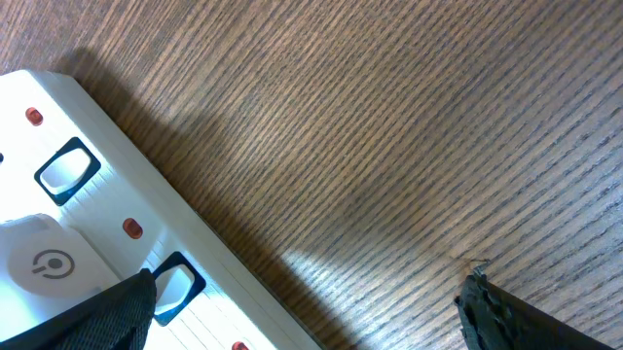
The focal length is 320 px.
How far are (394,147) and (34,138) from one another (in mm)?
124

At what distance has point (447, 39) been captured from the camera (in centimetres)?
9.1

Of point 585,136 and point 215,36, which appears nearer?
point 585,136

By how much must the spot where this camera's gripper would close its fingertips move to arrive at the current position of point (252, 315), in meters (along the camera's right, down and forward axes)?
(-0.018, 0.012, 0.008)

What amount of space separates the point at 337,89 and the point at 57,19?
0.121m

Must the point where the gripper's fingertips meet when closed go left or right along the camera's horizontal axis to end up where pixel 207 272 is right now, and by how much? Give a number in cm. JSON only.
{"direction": "left", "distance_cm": 3.3}

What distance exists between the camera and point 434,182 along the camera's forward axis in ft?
0.319

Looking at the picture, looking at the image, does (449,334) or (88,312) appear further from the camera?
(449,334)

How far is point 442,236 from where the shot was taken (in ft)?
0.324

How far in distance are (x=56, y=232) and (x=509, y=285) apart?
13.6 centimetres

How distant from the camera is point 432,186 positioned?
0.320 feet

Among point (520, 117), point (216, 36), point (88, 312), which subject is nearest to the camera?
point (88, 312)

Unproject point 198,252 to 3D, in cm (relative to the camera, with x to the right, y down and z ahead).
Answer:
(-3.7, 2.7, 10.7)

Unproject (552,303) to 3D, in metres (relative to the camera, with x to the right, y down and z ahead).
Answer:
(0.072, 0.038, 0.092)

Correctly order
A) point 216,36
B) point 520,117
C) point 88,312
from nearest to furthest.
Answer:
point 88,312 → point 520,117 → point 216,36

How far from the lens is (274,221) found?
0.114m

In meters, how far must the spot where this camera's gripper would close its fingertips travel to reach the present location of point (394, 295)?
0.032

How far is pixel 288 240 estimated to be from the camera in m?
0.114

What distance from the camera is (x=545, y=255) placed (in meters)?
0.091

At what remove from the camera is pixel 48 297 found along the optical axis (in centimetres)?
7.8

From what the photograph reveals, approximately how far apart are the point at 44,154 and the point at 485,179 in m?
0.146

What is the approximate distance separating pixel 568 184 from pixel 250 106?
9.9 cm

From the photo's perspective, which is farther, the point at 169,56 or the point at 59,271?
the point at 169,56

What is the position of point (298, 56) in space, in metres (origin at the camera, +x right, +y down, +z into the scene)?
(-0.003, -0.039, 0.104)

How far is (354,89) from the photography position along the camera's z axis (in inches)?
3.96

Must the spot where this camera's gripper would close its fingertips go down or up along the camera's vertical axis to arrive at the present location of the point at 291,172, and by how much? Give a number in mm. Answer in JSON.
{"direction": "up", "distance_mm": 35}
